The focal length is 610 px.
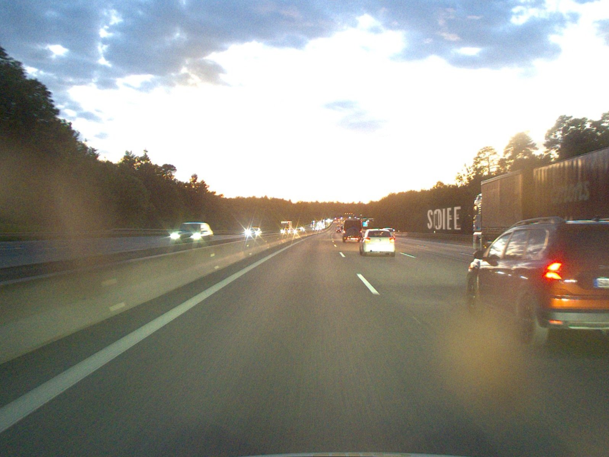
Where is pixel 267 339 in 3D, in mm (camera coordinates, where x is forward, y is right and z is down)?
(8688, -521, 1482)

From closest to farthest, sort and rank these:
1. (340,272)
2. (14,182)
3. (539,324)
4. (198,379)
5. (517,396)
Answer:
1. (517,396)
2. (198,379)
3. (539,324)
4. (340,272)
5. (14,182)

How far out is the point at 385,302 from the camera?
13078 millimetres

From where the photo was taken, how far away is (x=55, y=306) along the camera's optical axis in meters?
8.49

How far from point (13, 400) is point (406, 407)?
350cm

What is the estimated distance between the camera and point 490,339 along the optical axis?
8738 mm

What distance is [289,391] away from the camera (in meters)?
5.92

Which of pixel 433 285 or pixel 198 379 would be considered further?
pixel 433 285

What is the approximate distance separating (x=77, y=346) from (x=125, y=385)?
2190 mm

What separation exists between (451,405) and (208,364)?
286 centimetres

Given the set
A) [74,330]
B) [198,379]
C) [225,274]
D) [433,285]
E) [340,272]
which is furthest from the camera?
[340,272]

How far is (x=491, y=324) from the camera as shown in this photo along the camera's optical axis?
9.97 m

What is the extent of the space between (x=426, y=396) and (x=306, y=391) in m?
1.15

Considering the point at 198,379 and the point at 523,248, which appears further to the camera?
the point at 523,248

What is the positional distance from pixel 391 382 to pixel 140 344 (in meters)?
3.70

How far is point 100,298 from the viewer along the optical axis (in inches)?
403

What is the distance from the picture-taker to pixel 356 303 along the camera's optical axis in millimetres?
12780

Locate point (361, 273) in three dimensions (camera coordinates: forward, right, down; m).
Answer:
(21.42, 1.99, 1.48)

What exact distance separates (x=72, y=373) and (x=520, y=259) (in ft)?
20.2

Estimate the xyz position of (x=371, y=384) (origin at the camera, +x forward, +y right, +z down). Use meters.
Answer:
(6.20, 0.68, 1.50)

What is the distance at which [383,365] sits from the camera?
7.03m

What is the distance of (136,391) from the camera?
19.2ft

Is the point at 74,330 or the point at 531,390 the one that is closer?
the point at 531,390
